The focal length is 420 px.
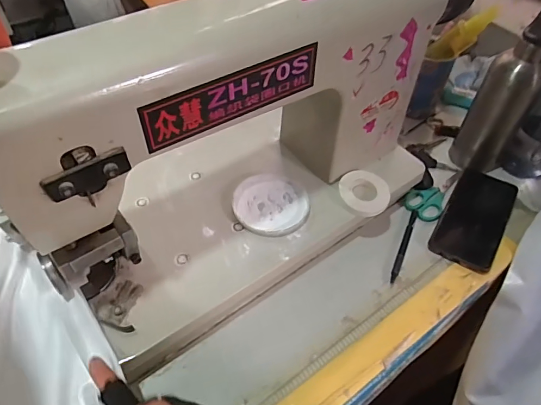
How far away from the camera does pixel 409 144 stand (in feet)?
2.229

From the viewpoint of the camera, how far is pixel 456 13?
47.1 centimetres

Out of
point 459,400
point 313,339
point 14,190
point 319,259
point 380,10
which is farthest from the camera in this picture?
point 459,400

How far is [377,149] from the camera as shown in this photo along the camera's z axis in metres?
0.551

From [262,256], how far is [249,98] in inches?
7.43

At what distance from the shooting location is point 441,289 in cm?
50.7

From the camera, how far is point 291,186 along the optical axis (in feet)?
1.743

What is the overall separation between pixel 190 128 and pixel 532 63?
435 mm

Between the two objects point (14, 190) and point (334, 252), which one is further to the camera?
point (334, 252)

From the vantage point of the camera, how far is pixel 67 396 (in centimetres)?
36.8

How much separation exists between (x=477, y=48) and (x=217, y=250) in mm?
717

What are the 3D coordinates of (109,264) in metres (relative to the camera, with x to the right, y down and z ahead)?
(-0.178, 0.069, 0.459)

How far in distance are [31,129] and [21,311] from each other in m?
0.246

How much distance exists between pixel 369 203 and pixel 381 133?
0.323ft

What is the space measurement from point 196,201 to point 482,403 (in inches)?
19.06

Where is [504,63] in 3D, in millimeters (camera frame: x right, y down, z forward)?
(295, -175, 523)

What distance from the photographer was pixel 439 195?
1.953ft

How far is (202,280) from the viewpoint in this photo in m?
0.446

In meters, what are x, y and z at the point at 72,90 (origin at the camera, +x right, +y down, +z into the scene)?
(-0.126, -0.071, 0.263)

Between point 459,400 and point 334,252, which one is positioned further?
point 459,400

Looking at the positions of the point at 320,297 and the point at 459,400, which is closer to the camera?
the point at 320,297

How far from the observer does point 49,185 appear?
28.8 cm

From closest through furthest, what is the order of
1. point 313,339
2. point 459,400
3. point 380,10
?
point 380,10 < point 313,339 < point 459,400
